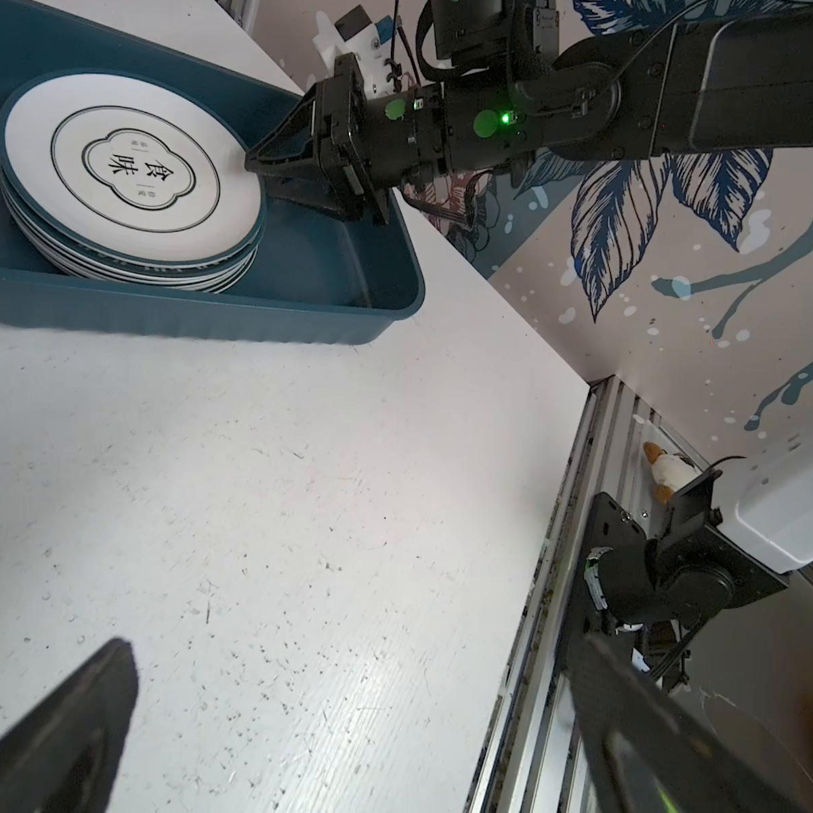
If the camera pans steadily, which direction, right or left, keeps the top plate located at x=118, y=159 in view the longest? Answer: left
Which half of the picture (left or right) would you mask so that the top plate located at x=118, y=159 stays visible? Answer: right
